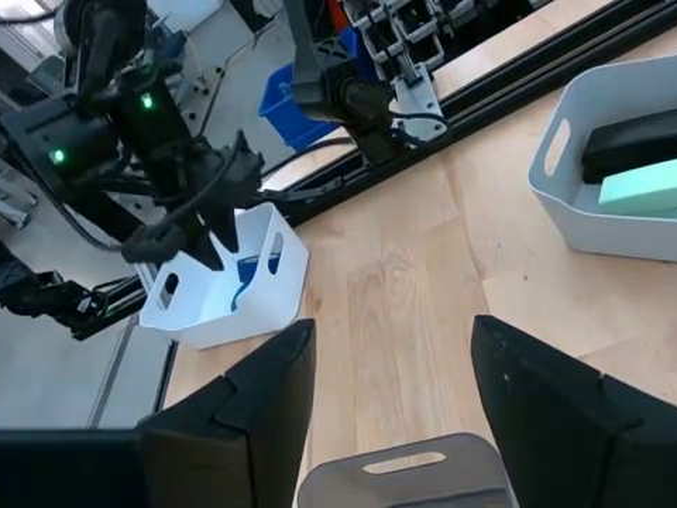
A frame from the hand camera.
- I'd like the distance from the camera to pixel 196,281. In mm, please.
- Approximately 632 mm.
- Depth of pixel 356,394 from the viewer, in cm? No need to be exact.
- 42 cm or so.
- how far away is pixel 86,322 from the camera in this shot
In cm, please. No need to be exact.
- Maybe 81 cm.
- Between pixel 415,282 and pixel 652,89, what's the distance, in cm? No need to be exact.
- The distance is about 26 cm.
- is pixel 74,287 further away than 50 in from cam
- no
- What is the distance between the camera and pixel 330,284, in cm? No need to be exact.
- Somewhere near 53 cm.
